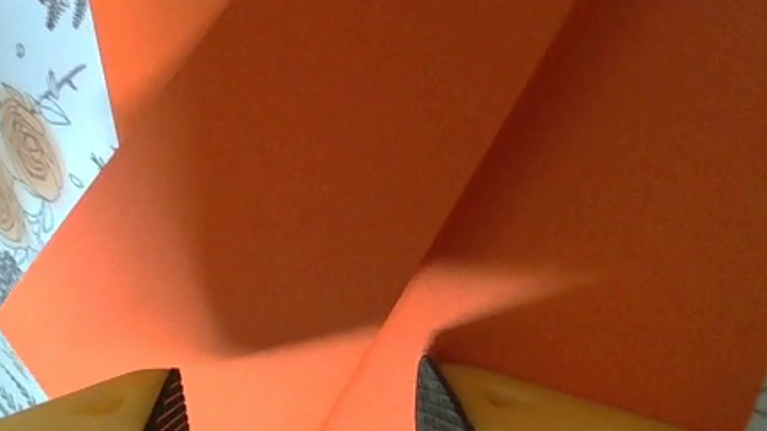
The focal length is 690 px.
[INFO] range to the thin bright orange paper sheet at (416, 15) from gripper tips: 56 mm.
